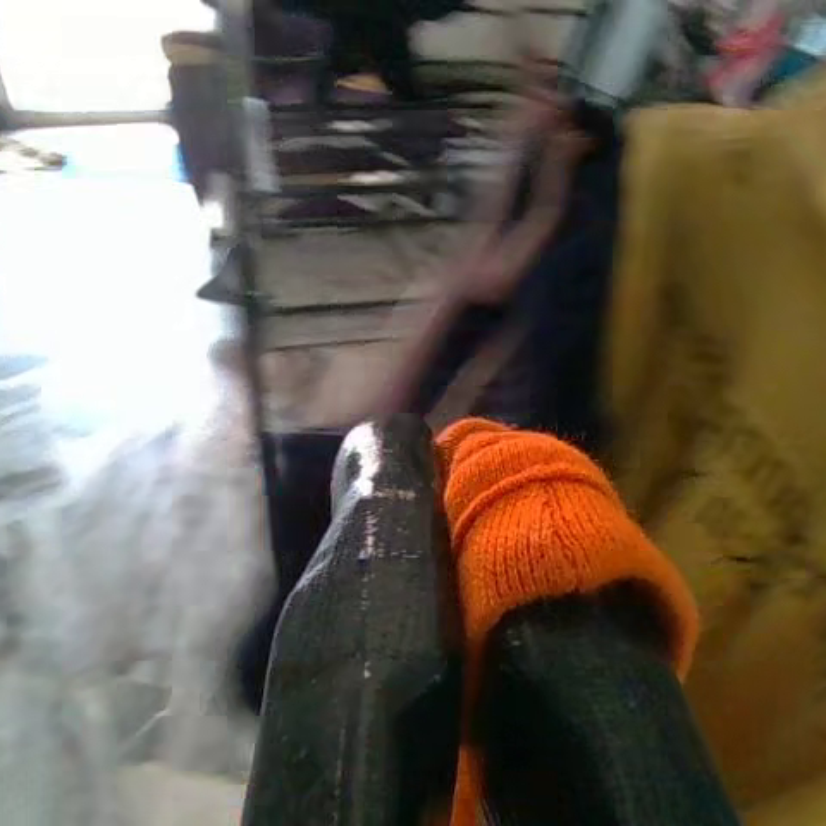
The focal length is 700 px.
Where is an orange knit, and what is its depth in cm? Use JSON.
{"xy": [551, 536], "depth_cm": 6.2}
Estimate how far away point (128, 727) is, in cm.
82.9
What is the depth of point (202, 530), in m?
1.045
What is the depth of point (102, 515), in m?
1.058
